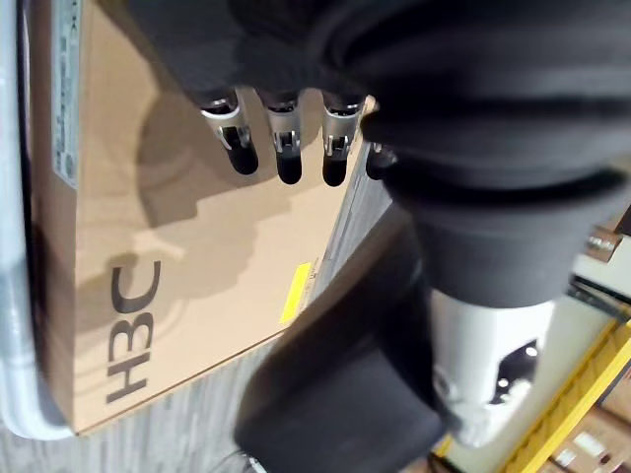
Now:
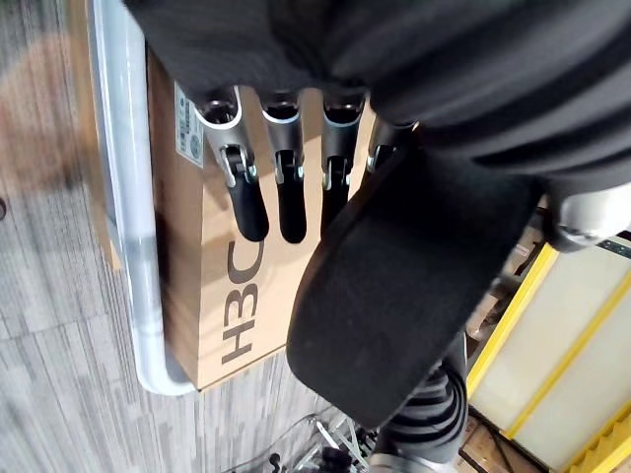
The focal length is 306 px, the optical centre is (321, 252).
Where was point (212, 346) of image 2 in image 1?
[92, 384]
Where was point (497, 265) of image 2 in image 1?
moved
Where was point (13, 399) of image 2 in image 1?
out of view
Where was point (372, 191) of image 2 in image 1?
moved
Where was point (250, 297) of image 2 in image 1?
[144, 327]
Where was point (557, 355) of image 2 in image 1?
hidden
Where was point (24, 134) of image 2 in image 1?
out of view
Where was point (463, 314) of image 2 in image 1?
moved
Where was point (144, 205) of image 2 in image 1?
[5, 223]
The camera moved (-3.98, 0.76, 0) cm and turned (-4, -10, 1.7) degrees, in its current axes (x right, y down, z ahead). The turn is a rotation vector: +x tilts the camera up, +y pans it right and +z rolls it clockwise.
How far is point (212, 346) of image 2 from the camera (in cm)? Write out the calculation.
In image 1: (92, 384)
Lens distortion: small
Without the rotation = (92, 384) rotated by (4, 10, -1.7) degrees = (174, 353)
Disparity in x = 174 − 212 = -38 px
Pixels from centre = 174 − 321 = -147 px
Depth = (focal length × move right − pixels from centre × move ahead) / disparity = (306 × (-3.98) − (-147) × 0) / (-38) = (-1217.88 − 0) / (-38) = -1217.88 / (-38) = 32.0 cm
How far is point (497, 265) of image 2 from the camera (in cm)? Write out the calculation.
In image 1: it moved, so can't triangulate
Depth ≈ 9.0 cm
